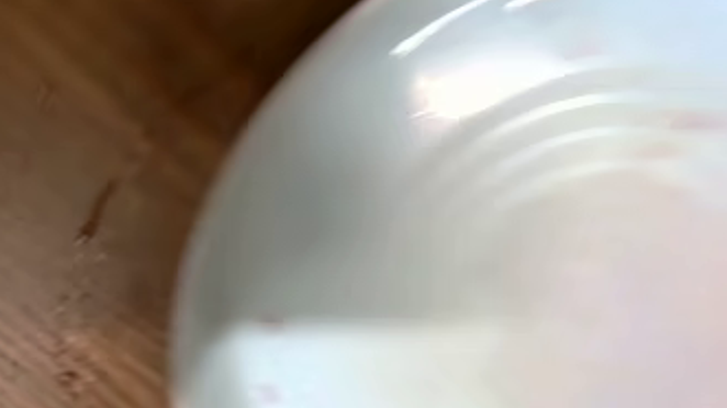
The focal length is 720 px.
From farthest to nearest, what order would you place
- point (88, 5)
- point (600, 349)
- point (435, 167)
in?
point (600, 349)
point (435, 167)
point (88, 5)

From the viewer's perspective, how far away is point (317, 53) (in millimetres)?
139

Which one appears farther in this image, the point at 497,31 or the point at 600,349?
the point at 600,349

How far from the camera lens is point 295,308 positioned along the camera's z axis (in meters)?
0.155

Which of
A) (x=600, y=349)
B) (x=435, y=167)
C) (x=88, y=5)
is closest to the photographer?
(x=88, y=5)

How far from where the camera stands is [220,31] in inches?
5.32

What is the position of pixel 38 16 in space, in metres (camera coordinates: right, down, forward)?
(-0.062, -0.036, 0.128)

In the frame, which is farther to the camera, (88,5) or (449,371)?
(449,371)

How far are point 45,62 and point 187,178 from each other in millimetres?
36

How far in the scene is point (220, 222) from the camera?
146mm

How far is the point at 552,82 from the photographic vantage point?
14.6 cm

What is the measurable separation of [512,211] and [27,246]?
10.3 centimetres

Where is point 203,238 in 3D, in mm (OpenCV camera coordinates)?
(-34, 7, 147)

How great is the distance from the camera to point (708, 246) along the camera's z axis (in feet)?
0.544

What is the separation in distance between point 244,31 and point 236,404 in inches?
3.24

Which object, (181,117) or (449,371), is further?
(449,371)

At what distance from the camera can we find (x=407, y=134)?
146mm

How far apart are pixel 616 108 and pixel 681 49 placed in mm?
16

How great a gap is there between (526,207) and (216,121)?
0.219 ft

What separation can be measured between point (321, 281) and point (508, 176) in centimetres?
4.4

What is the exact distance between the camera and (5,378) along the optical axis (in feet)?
0.506

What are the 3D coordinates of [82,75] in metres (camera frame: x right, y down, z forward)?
(-0.055, -0.025, 0.133)

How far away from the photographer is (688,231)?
0.538ft
